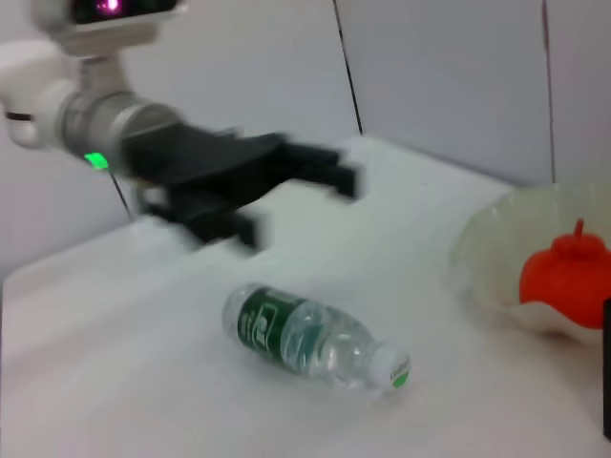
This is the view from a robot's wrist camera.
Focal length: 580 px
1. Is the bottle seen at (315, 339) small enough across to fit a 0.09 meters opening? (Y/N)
Y
